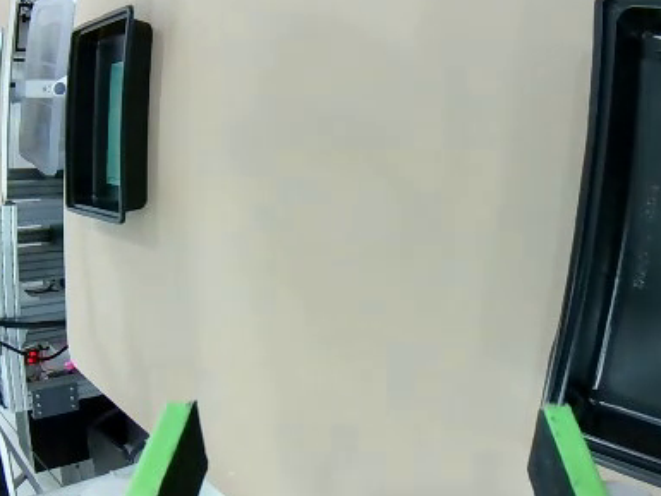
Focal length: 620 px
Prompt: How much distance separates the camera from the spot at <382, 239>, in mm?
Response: approximately 341 millimeters

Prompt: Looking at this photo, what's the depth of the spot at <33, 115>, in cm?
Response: approximately 169.0 centimeters

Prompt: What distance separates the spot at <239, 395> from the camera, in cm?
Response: approximately 45.5 centimeters

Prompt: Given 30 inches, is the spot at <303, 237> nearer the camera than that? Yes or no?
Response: yes

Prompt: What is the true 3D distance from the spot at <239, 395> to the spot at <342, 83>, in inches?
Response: approximately 9.7 inches

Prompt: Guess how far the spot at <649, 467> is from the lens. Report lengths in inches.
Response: approximately 8.3 inches

